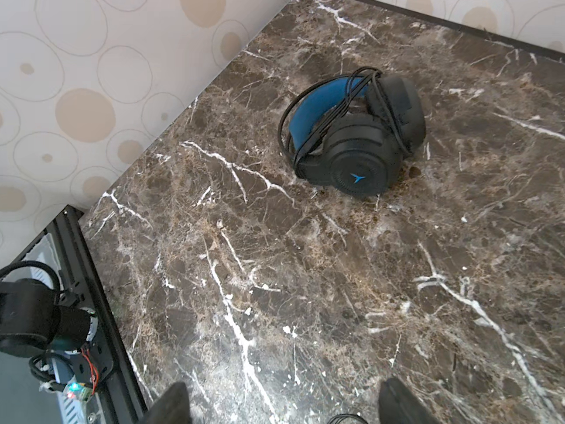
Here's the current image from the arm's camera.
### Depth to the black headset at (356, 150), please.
approx. 0.335 meters

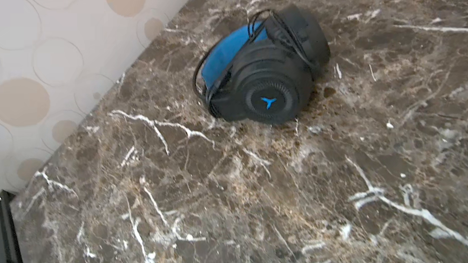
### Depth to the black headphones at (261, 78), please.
approx. 0.319 meters

